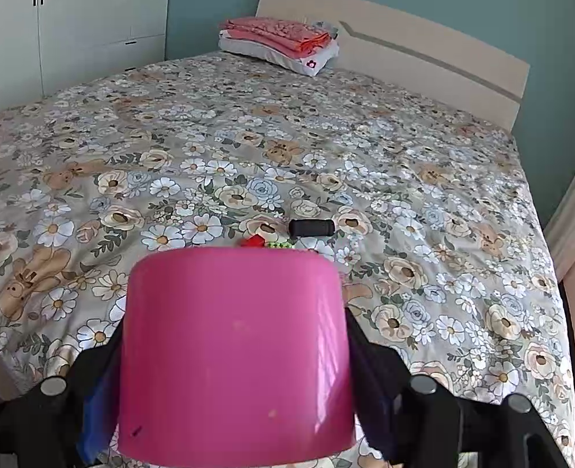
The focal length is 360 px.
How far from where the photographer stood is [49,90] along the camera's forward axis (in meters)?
1.819

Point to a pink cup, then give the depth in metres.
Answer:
[235,359], 0.078 metres

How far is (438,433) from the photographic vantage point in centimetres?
6.0

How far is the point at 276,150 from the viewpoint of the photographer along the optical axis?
0.955 m

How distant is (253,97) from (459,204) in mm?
867

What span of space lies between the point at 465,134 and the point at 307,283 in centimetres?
177.9

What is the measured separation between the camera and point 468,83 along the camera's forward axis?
5.802ft

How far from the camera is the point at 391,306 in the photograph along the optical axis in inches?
22.54

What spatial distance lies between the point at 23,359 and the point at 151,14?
279.7cm

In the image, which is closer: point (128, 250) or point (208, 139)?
point (128, 250)

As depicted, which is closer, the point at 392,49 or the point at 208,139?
the point at 208,139

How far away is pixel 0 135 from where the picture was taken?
776 mm

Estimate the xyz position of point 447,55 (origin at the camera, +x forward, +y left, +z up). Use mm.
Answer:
(1755, -984, 1030)

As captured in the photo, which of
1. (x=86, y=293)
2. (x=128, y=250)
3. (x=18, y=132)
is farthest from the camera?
(x=18, y=132)

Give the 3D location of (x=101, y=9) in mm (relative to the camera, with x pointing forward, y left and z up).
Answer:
(1856, 1239, 1587)

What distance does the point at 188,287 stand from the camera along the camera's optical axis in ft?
0.271

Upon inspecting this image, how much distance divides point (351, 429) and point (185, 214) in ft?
2.018

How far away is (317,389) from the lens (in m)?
0.081
